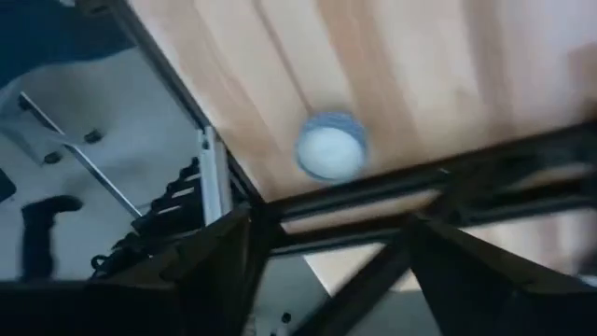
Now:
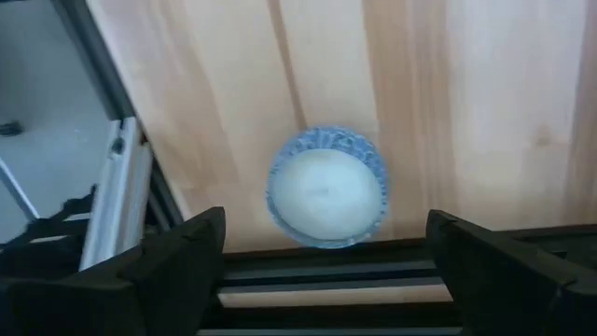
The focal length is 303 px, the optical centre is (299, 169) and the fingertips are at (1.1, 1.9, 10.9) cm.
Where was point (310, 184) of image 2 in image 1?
[319, 148]
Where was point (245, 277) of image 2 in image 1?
[295, 210]
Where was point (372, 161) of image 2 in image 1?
[352, 129]
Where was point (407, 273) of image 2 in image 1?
[395, 190]
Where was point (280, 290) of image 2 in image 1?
[317, 215]
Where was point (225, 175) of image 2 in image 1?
[271, 151]
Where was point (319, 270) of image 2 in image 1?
[339, 197]
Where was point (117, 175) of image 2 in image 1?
[209, 163]
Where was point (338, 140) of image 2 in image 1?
[329, 121]
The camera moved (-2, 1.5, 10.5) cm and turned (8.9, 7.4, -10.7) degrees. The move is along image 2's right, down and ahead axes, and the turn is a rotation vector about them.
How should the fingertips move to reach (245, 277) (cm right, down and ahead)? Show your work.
Match in image 1: (295, 210)
Lens distortion: small
With the camera's turn undone = (295, 210) rotated by (-8.9, -7.4, 10.7) degrees = (242, 255)
Disparity in y = 255 - 277 = -22 px
Pixels from centre = 255 - 169 = 86 px
Depth = (focal length · move down - pixels from centre · move ahead) / disparity = (303 · 1.5 - 86 · 10.5) / (-22) = (454.5 - 903) / (-22) = -448.5 / (-22) = 20.4 cm
Right of the camera = (x - centre x) · depth / focal length = (245 - 299) · 20.4 / 303 = -3.6 cm
Down from the camera = (y - centre y) · depth / focal length = (277 - 169) · 20.4 / 303 = 7.3 cm
From the fingertips = (right, down, depth) - fingertips = (-3.6, 7.3, 20.4) - (1.1, 1.9, 10.9) = (-4.7, 5.4, 9.5) cm
Would closing now pinch that exact spot? no
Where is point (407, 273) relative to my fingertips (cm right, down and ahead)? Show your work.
Match in image 1: (395, 190)
Lens distortion: small
With the camera's turn undone = (395, 190) rotated by (-8.9, -7.4, 10.7) degrees = (346, 251)
Disparity in x = 346 - 407 = -61 px
Pixels from centre = 346 - 299 = 47 px
Depth = (focal length · move right - pixels from centre · move ahead) / disparity = (303 · (-2) - 47 · 10.5) / (-61) = (-606 - 493.5) / (-61) = -1099.5 / (-61) = 18.0 cm
Right of the camera = (x - centre x) · depth / focal length = (407 - 299) · 18.0 / 303 = 6.4 cm
Down from the camera = (y - centre y) · depth / focal length = (273 - 169) · 18.0 / 303 = 6.2 cm
From the fingertips = (right, down, depth) - fingertips = (6.4, 6.2, 18.0) - (1.1, 1.9, 10.9) = (5.3, 4.3, 7.1) cm
Would closing now pinch that exact spot? no
